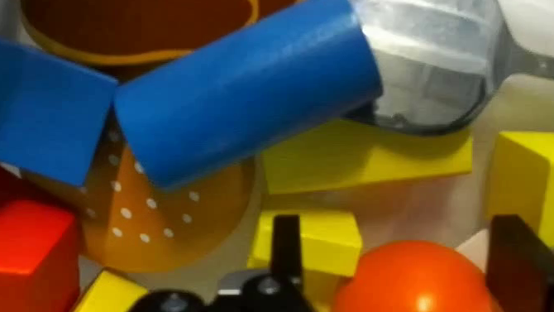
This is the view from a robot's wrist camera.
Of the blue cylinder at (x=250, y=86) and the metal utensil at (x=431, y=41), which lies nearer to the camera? blue cylinder
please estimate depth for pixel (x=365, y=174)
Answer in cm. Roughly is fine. 17
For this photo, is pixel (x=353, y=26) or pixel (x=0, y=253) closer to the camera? pixel (x=353, y=26)
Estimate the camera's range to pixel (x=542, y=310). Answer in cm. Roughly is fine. 13
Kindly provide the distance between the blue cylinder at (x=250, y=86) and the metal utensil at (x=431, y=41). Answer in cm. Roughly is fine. 5
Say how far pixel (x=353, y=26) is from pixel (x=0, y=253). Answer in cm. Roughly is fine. 10
